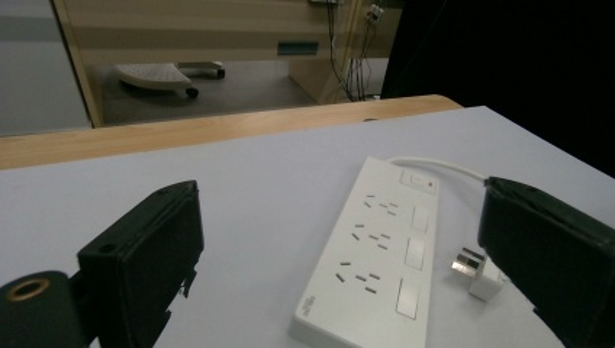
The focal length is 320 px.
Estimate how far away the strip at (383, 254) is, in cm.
26.4
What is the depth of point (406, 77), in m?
1.427
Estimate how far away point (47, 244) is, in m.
0.241
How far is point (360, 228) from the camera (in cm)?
27.0
